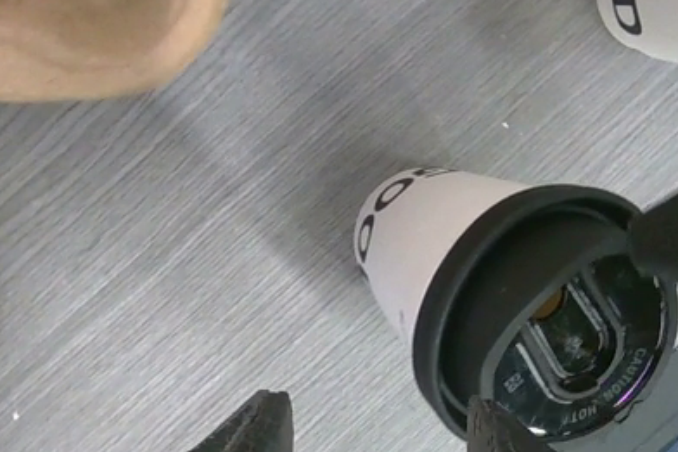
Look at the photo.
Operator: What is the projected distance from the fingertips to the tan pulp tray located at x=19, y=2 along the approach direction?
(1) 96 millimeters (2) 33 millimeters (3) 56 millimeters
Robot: 1
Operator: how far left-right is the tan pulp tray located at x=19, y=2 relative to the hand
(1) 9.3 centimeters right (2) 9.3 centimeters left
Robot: 2
